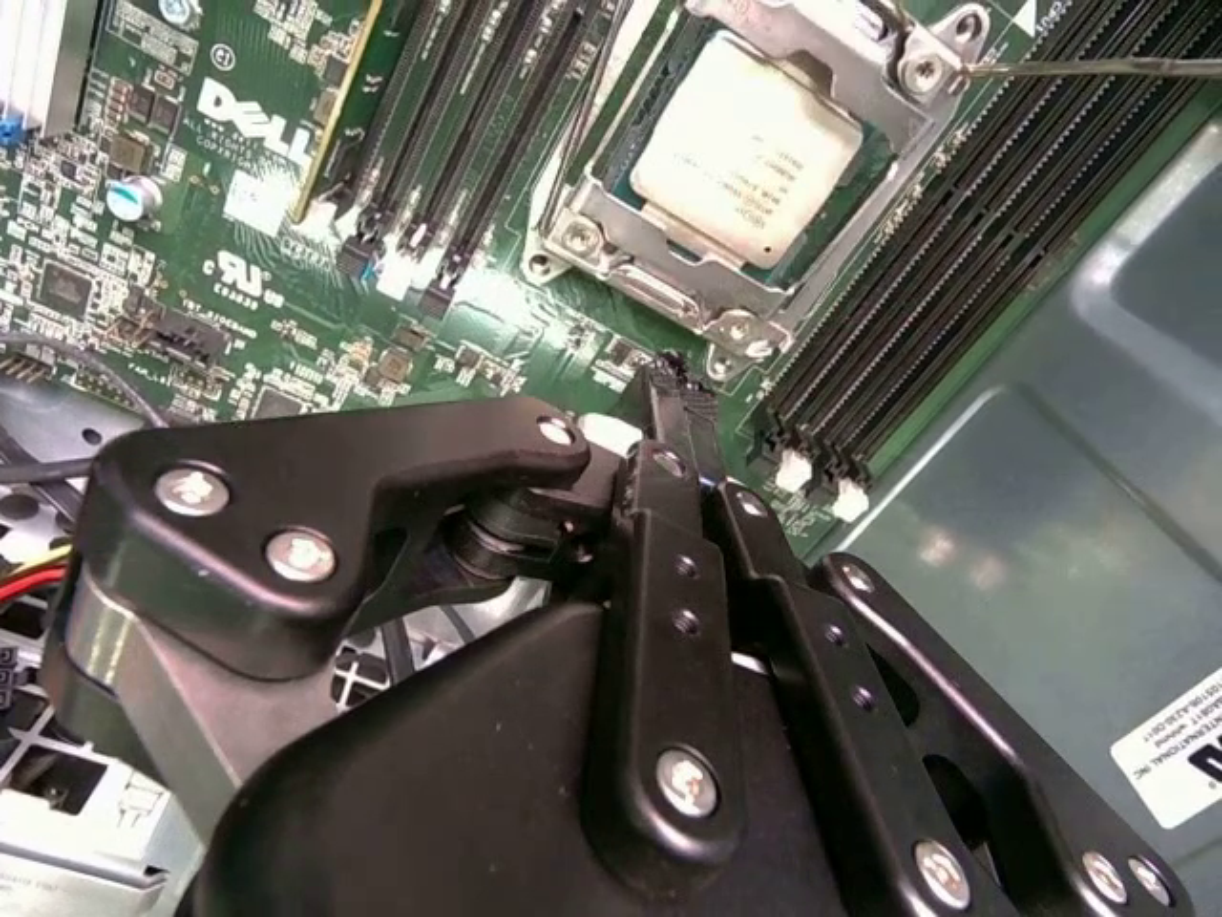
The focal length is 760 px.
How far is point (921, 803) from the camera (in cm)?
7.3
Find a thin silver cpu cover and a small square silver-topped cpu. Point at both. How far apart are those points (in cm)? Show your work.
Thin silver cpu cover: pixel (818, 65), depth ≈ 15.9 cm
Small square silver-topped cpu: pixel (745, 151), depth ≈ 17.0 cm
Gap in the image plane ≈ 2.0 cm
Depth gap = 17.0 - 15.9 = 1.1 cm
Total distance = √(gap in the image plane² + depth gap²) = √(2.0² + 1.1²) = 2.3 cm
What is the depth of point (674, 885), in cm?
5.9
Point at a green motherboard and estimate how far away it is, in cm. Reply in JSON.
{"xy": [480, 335], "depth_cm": 20.1}
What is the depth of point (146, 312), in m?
0.195
